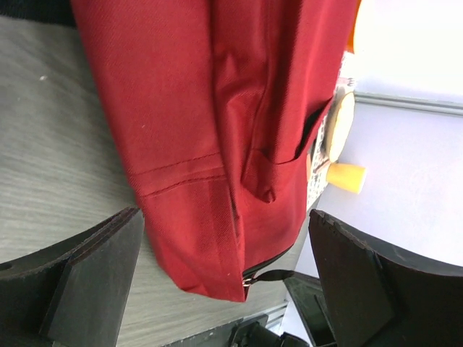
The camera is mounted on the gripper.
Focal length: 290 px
Does the ray from the fingers go within 1.1 centimetres of the red fabric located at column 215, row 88? Answer yes or no.
=> No
From the wrist camera view, how far is the zipper from the fingertips? Round it.
=> 23 centimetres
If we only count the gripper's forward direction, how far is the red fabric from the fingertips? Round it.
=> 8 centimetres
